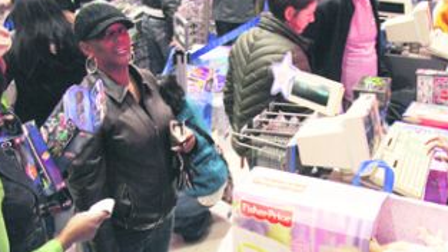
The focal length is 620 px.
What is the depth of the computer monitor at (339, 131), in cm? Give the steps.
Edges: (296, 134), (383, 134)
True size ≈ 33.7 cm
Apparent size = 383 − 296 = 87 px
Distance = focal length × true size / apparent size = 620 × 33.7 / 87 = 240.2 cm
